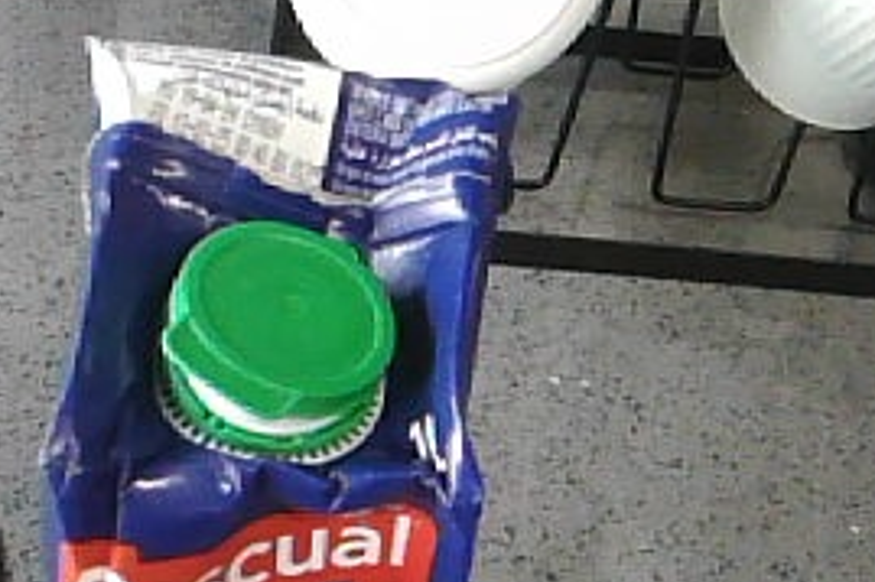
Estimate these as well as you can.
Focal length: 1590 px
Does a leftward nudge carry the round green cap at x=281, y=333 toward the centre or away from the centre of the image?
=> away from the centre
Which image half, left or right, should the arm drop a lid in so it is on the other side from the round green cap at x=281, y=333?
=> right
